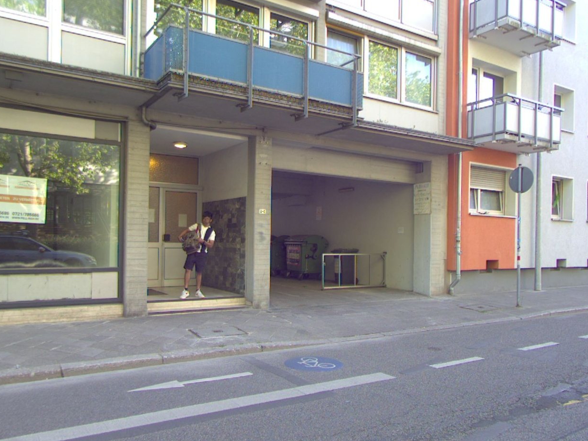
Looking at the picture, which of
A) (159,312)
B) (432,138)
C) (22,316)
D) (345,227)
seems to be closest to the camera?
(22,316)

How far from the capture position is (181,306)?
875cm

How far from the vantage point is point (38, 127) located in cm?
723

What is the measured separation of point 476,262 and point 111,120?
10087 millimetres

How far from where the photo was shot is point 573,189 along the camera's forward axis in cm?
1636

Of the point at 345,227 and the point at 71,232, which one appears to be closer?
the point at 71,232

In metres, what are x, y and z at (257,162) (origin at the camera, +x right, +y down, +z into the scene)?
(-0.75, -1.12, 9.49)

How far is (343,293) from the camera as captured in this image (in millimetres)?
11356

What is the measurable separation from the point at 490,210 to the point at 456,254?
95.6 inches

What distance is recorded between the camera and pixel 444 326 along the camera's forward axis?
8.66 metres

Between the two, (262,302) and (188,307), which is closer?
(188,307)

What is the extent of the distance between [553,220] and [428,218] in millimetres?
5620

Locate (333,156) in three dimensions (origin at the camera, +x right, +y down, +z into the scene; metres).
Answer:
(0.92, -1.47, 11.40)

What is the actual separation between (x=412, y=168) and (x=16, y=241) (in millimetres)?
16157

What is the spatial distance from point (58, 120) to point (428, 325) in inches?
285

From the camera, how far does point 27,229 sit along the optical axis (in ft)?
62.8

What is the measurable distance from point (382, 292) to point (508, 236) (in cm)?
476

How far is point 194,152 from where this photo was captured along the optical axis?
37.2 ft

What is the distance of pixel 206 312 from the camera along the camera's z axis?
8.41m

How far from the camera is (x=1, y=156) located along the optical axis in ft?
39.1

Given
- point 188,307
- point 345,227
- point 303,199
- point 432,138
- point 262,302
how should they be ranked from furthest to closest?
point 303,199, point 345,227, point 432,138, point 262,302, point 188,307

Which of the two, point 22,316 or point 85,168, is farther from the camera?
point 85,168

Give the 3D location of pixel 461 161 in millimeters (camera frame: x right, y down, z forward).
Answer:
(4430, -1489, 12989)
